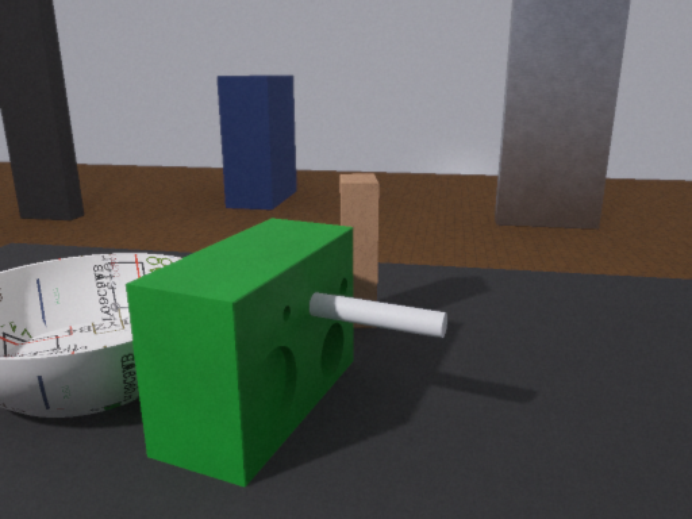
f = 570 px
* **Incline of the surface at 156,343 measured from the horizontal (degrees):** 90 deg
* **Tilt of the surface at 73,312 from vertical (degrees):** 40 deg
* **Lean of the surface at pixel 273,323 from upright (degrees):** 0 deg
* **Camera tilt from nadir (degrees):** 72 deg
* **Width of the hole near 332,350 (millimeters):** 28 millimeters
